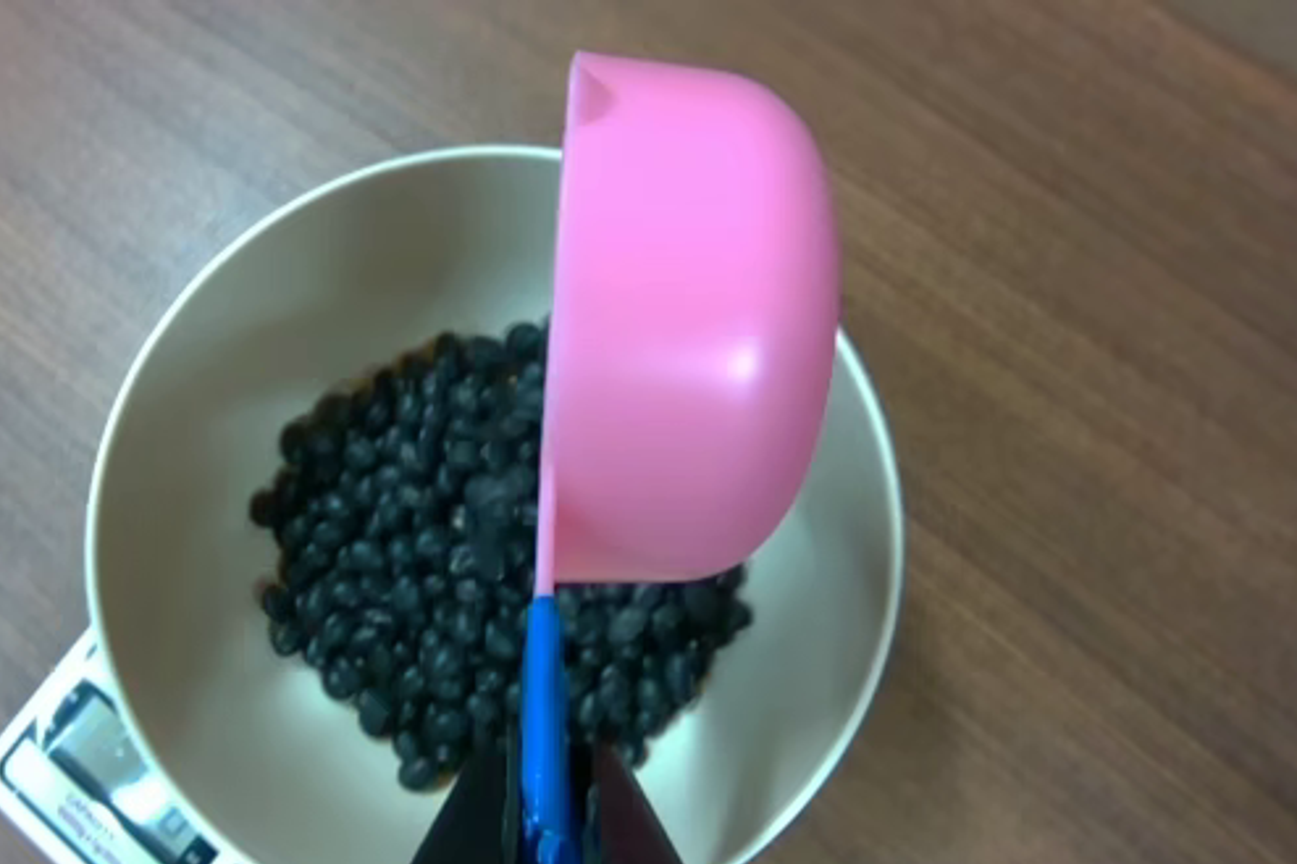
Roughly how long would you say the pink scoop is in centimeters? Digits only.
6.6
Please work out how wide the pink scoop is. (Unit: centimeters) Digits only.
3.4
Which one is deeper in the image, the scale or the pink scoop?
scale
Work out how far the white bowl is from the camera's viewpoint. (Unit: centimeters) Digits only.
22.2
